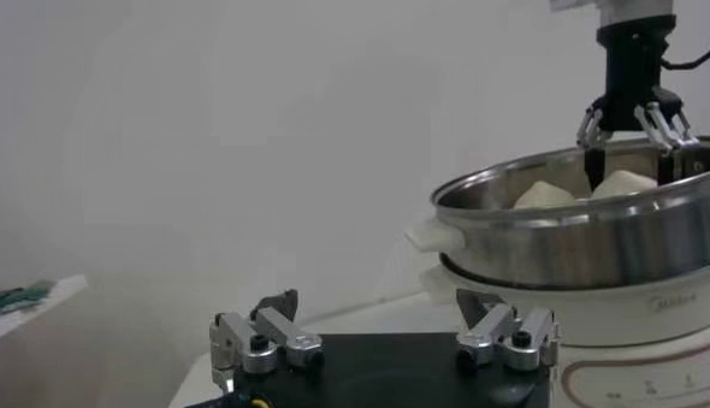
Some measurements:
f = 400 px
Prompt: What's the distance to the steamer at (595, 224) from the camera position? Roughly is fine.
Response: 31 cm, roughly.

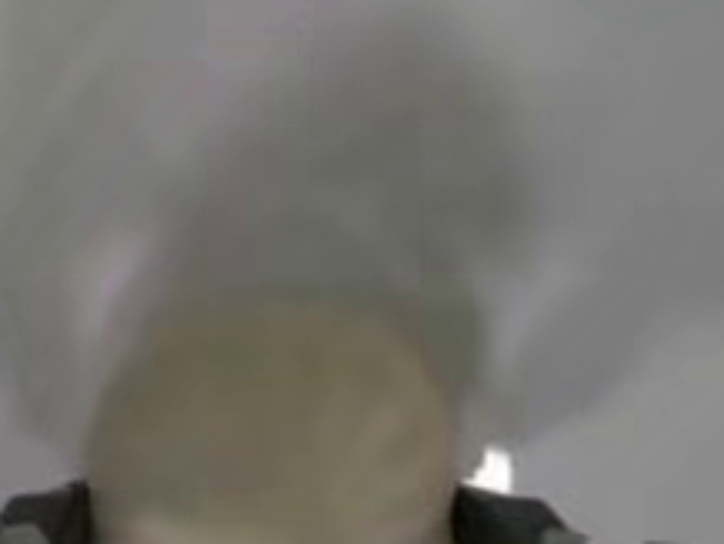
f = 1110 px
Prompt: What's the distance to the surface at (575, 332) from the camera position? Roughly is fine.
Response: 25 cm, roughly.

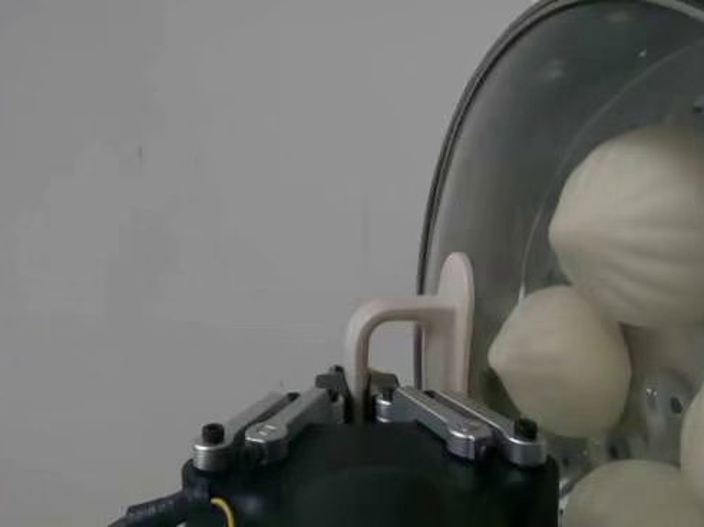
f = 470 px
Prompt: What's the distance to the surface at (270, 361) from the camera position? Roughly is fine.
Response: 47 cm, roughly.

